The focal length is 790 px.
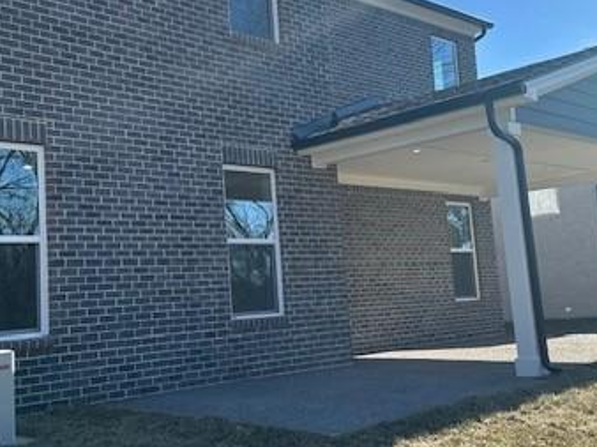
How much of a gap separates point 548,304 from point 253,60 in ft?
42.0

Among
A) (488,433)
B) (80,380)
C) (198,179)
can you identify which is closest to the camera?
(488,433)

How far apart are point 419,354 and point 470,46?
768cm

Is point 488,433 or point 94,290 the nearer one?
point 488,433

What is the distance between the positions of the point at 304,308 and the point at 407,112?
2930 millimetres

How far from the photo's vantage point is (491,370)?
9.52m

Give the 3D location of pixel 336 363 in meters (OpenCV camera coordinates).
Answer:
(0.51, 1.89, 10.83)

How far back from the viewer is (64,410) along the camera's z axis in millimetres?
7516

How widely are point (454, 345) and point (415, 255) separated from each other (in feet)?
5.63

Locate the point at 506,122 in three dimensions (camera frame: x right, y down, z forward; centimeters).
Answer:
(226, -110, 869)

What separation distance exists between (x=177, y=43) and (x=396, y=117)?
2809 mm

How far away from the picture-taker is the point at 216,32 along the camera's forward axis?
989cm

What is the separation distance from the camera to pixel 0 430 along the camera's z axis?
6.07 m

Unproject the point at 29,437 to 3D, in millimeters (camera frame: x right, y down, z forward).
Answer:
(-2188, 1733, 6327)

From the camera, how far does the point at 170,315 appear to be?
29.0ft

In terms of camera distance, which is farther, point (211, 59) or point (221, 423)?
point (211, 59)

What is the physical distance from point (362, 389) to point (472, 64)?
10607 millimetres

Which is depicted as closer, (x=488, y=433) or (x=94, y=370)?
(x=488, y=433)

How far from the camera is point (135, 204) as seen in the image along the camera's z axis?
28.4 feet

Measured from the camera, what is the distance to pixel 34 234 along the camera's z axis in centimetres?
773

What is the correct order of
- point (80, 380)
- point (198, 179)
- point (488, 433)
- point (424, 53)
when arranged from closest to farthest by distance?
point (488, 433) < point (80, 380) < point (198, 179) < point (424, 53)

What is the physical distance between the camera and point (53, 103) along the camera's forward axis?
8026mm

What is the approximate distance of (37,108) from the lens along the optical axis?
25.9 ft
